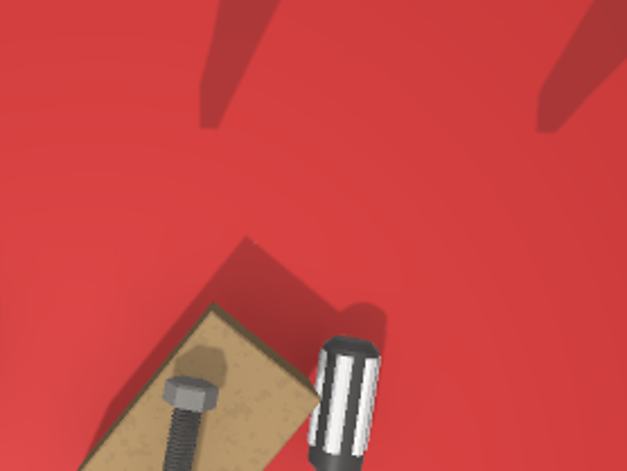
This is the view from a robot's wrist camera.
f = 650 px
> distance the bolt located at [179, 451] and the box located at [222, 438]
Use inches.
0.7 inches
> How far is it from the screwdriver located at [339, 436] over to the spot at pixel [477, 397], in inches?
2.5 inches
> Which is farther away in this picture, the box located at [222, 438] or the spot at pixel [199, 120]?
The spot at pixel [199, 120]
> Which one is deeper in the image, the spot at pixel [278, 197] or the bolt located at [179, 451]?
The spot at pixel [278, 197]
> quick check: the spot at pixel [303, 393] or the spot at pixel [411, 179] closer to cam?
The spot at pixel [303, 393]
> Depth to the screwdriver located at [339, 436], please. Use inches.
9.3 inches
> I'd like to know the distance between the spot at pixel [411, 179] and the spot at pixel [199, 120]. Use inches.
3.4 inches
